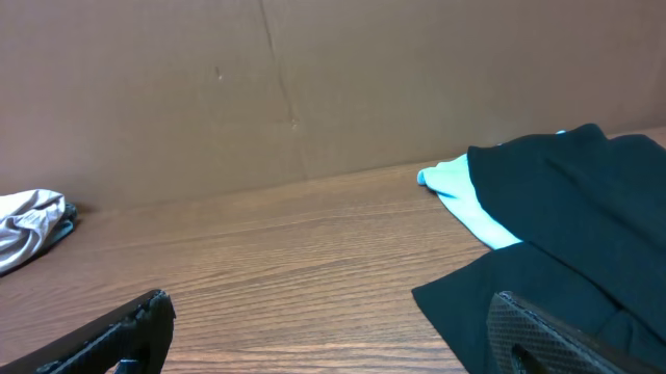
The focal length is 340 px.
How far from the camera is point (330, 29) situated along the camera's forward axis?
51.6cm

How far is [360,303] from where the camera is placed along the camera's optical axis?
0.338m

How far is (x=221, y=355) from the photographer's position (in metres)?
0.317

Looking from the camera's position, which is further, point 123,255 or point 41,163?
point 41,163

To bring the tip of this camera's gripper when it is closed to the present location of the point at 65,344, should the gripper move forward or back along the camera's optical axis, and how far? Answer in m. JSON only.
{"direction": "back", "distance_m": 0.032}

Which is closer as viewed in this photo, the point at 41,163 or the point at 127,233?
the point at 127,233

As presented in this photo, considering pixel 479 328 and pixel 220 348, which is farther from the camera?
pixel 220 348

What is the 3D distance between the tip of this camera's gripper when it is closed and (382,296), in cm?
26.3

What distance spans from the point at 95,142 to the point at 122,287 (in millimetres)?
336

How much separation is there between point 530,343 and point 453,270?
293mm

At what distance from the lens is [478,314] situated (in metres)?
0.293

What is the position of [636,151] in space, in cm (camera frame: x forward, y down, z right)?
(44.2, -4.6, 40.6)

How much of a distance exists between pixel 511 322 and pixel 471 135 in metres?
0.562

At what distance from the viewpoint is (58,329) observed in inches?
15.73

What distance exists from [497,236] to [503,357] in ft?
1.050

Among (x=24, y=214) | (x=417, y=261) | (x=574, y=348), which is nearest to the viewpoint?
(x=574, y=348)

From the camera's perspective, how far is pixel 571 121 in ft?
1.869

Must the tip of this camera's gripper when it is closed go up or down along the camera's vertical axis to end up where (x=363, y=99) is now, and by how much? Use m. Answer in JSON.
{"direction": "up", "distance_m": 0.181}

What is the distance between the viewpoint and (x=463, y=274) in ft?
1.102

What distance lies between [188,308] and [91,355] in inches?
14.19

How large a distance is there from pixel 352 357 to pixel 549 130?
1.727 ft

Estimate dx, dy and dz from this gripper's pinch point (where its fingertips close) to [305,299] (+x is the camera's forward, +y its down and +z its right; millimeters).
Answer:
(265, 87, -26)

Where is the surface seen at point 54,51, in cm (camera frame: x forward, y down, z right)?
(55.5, -22.4, -45.7)

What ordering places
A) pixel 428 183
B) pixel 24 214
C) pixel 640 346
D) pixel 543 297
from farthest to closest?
pixel 24 214 > pixel 428 183 > pixel 543 297 > pixel 640 346

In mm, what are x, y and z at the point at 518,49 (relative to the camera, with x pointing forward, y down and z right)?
(517, -211, 292)

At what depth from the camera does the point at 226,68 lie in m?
0.555

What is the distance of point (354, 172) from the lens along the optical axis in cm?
63.1
